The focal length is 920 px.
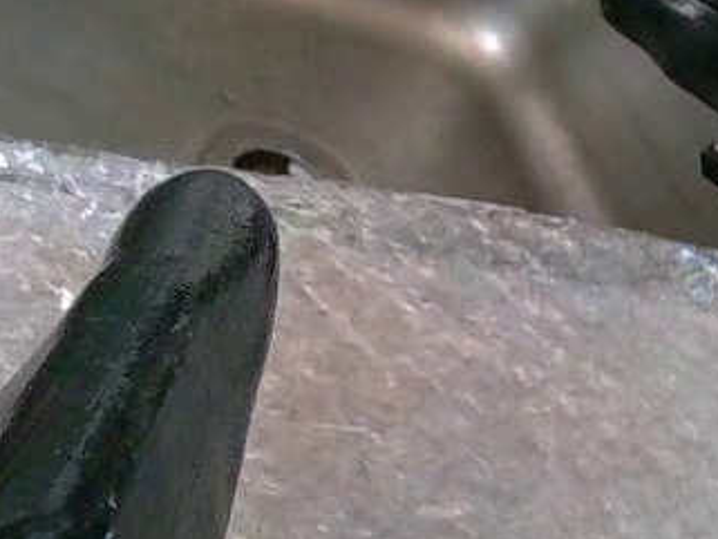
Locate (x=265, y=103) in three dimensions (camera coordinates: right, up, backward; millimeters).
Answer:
(-48, 86, -465)

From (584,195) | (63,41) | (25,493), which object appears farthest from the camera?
(584,195)

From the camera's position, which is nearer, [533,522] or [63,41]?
[533,522]

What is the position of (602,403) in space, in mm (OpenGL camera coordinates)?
(44, -24, -161)

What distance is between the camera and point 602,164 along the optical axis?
52.2 centimetres

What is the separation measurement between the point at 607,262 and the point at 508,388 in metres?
0.043

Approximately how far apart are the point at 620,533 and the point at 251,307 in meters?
0.086

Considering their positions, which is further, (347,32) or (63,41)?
(347,32)

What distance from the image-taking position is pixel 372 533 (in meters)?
0.126

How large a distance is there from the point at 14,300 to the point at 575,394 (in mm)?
92

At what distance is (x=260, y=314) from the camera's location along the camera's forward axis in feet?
0.314

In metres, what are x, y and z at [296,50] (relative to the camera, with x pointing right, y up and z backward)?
(-0.035, 0.123, -0.500)

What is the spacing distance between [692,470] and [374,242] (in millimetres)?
72

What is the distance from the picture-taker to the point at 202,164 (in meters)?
0.422

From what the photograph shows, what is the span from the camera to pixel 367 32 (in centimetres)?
54.0

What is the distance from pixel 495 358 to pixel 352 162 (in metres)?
0.330

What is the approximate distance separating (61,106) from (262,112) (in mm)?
102

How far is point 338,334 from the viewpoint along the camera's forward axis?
0.465ft

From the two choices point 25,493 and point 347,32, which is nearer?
point 25,493

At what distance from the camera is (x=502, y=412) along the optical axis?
0.148 meters

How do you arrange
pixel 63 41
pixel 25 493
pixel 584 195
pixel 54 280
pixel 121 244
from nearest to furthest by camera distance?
pixel 25 493
pixel 121 244
pixel 54 280
pixel 63 41
pixel 584 195

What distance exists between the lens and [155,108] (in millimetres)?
425

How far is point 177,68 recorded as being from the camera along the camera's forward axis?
17.57 inches
